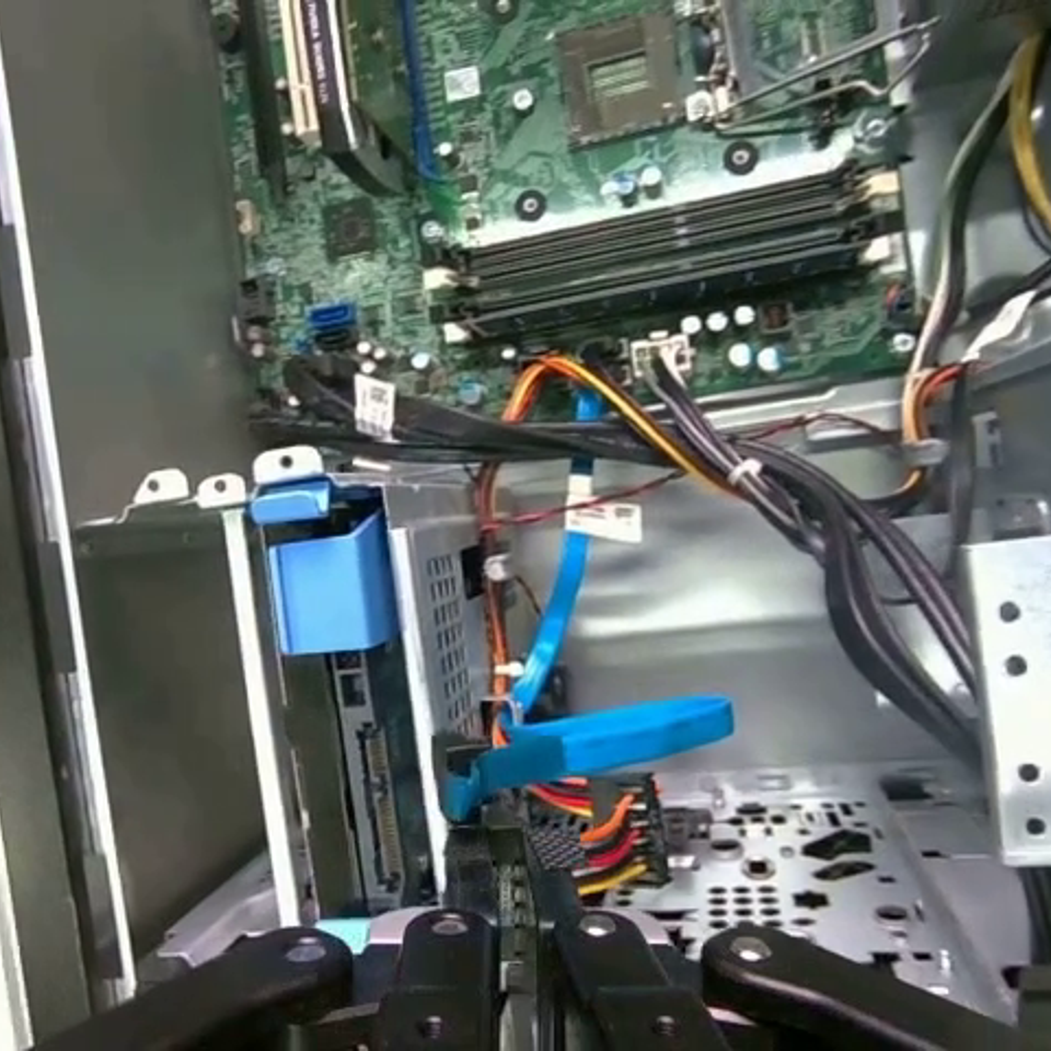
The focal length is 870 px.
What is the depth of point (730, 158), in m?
0.303
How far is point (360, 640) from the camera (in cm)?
19.8
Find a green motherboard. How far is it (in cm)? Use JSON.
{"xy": [572, 169], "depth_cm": 31.8}
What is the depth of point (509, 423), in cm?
26.3
